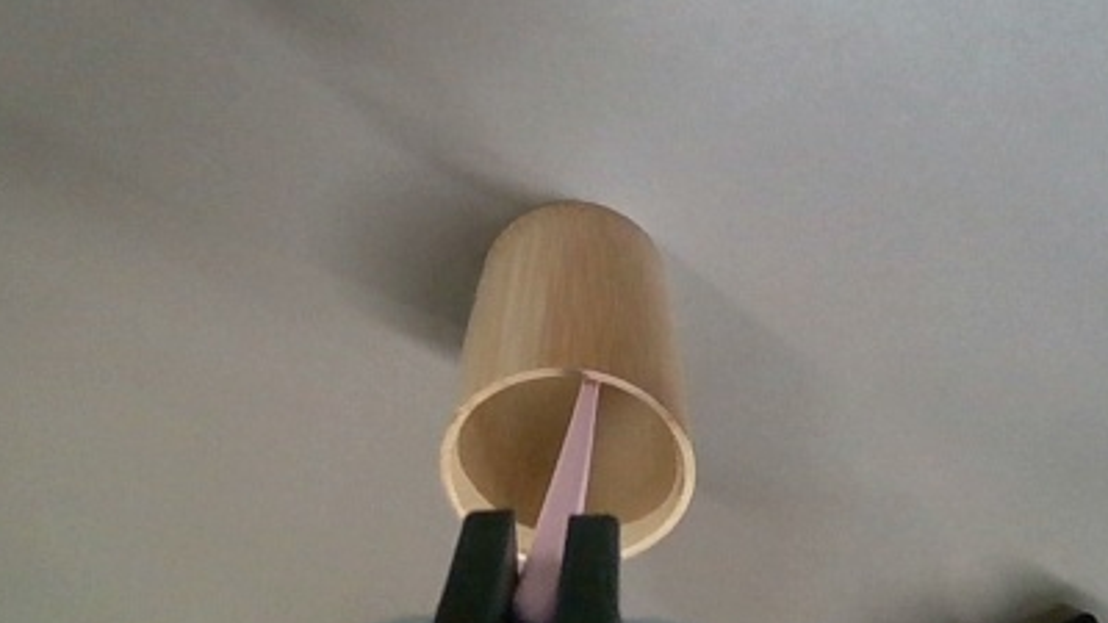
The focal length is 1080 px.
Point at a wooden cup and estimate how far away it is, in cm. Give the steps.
Pixel: (572, 289)
Opposite edges: (465, 371), (680, 383)
Span in pixels = √((680 − 465)² + (383 − 371)²) = 215 px
Real span ≈ 7.1 cm
Distance from the camera = focal length × real span / span in pixels = 1080 × 7.1 / 215 = 35.7 cm
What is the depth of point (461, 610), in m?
0.130
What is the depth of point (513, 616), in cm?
14.4
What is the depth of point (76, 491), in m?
0.496
